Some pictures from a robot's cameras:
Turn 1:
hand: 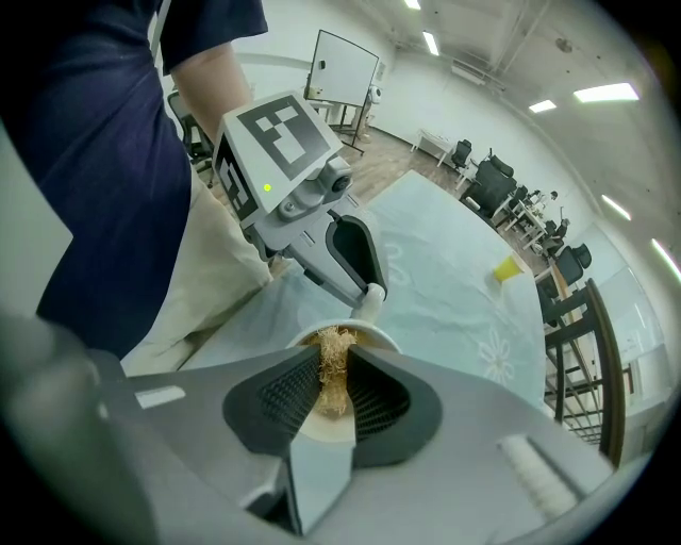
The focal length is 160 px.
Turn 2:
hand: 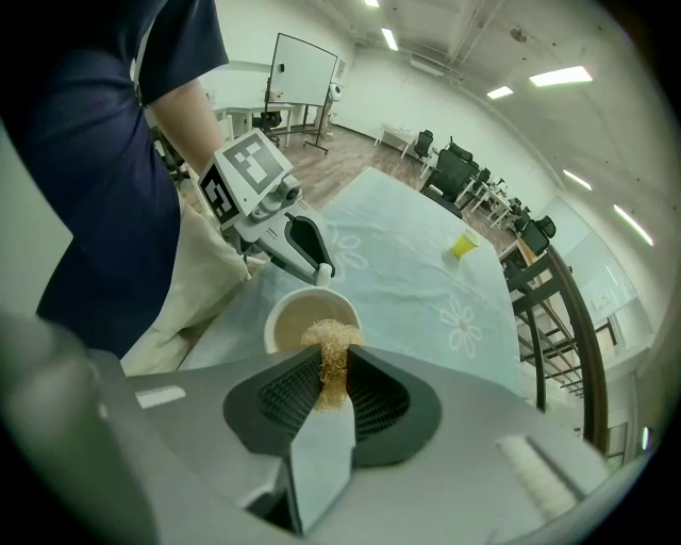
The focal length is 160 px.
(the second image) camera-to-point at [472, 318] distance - 35 centimetres
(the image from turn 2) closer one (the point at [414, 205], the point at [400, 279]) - the point at [400, 279]
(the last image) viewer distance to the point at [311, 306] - 18 centimetres
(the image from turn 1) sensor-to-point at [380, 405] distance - 7 centimetres
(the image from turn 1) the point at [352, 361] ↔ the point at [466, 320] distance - 31 centimetres
